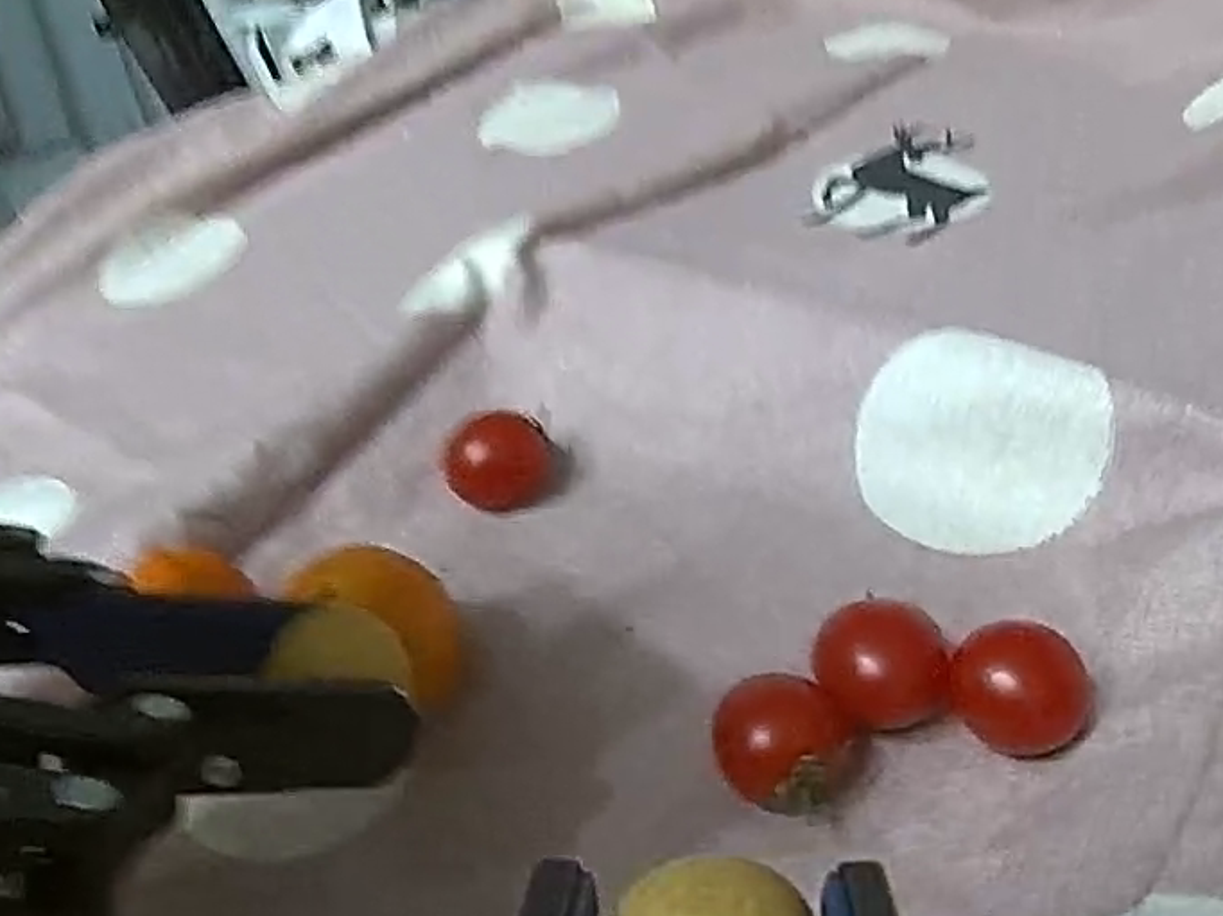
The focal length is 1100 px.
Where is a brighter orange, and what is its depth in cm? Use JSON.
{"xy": [407, 578], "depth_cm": 24.5}
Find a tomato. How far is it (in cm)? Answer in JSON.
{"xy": [876, 658], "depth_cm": 22.9}
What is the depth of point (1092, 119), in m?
0.45
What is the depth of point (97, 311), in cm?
42.0
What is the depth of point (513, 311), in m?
0.34
